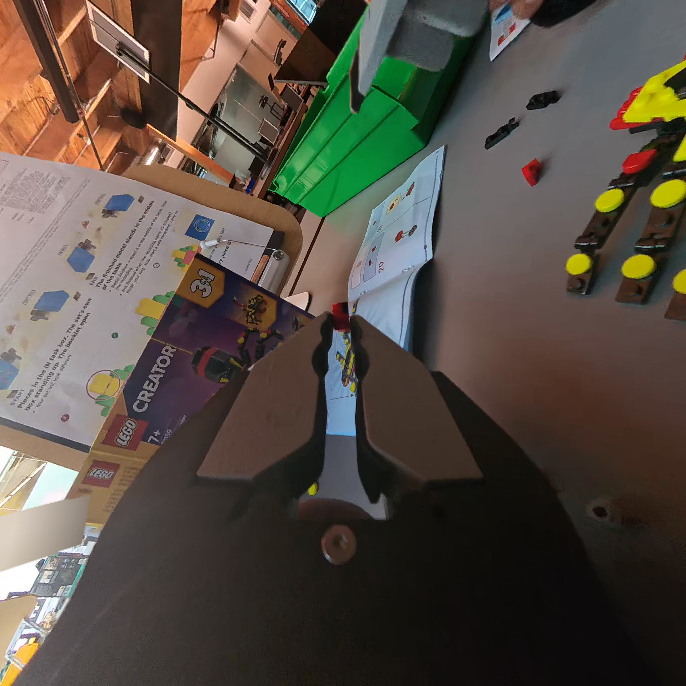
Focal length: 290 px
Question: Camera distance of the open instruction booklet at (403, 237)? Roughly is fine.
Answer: 25 cm

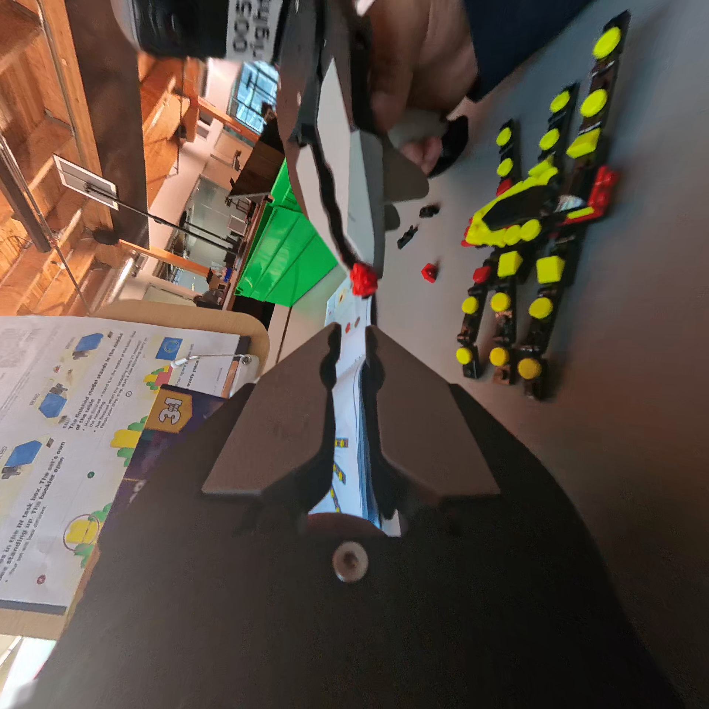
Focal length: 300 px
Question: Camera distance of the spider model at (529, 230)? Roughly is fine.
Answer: 12 cm

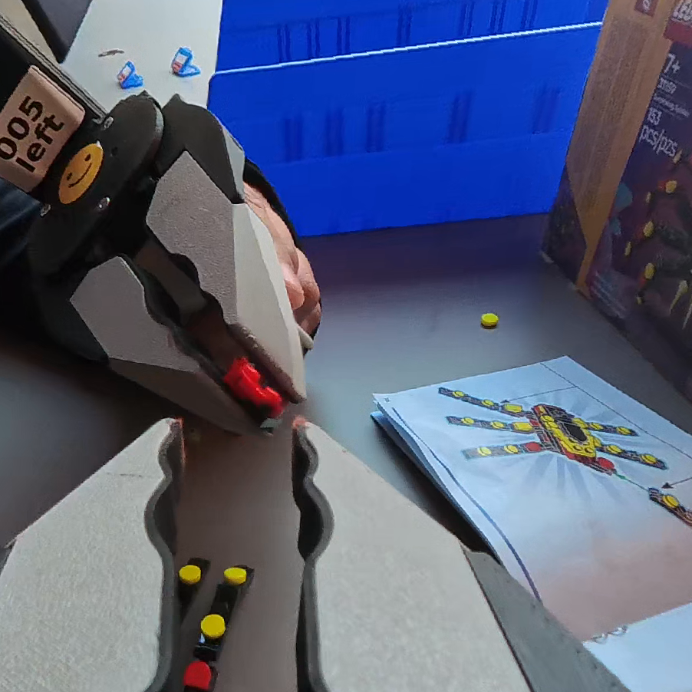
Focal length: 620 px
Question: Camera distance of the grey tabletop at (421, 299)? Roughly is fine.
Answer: 37 cm

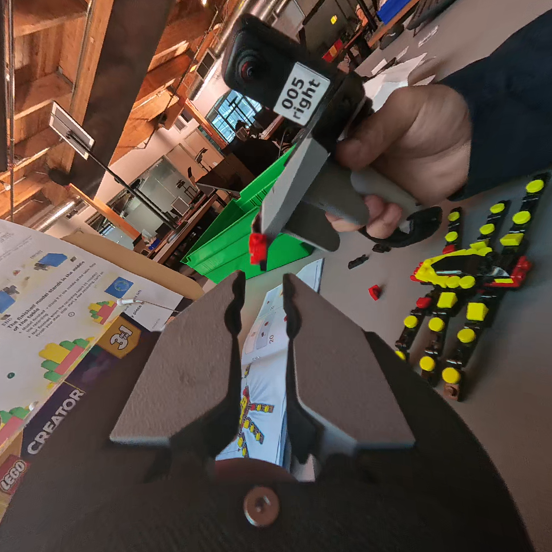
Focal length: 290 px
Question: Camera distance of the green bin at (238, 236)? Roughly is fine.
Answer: 44 cm

